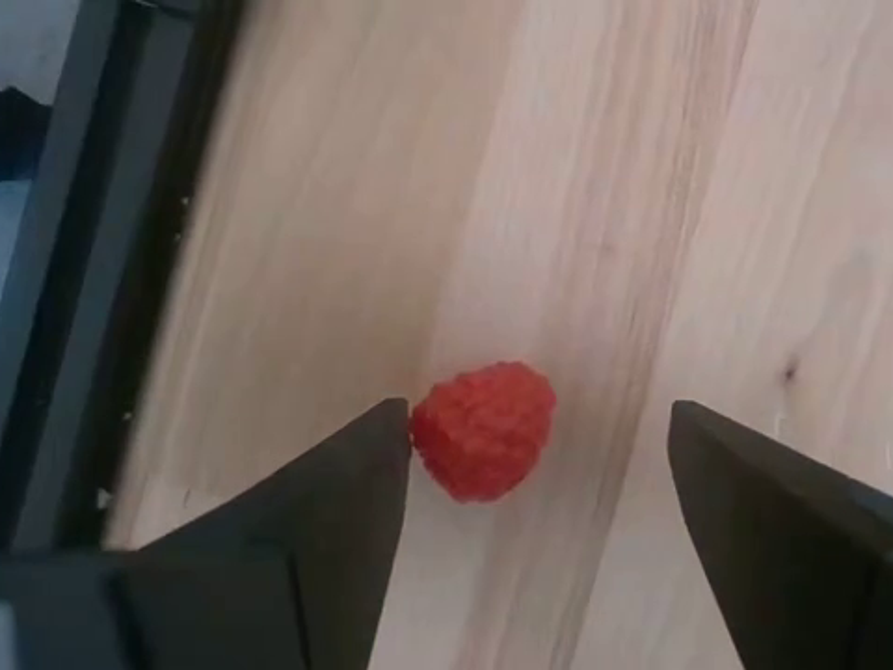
**Question:** The red raspberry — depth?
(A) 8 cm
(B) 4 cm
(C) 11 cm
(D) 5 cm
**Answer:** C

**Question:** In this wrist-cam shot, is the red raspberry right of the fingers?
(A) Yes
(B) No
**Answer:** B

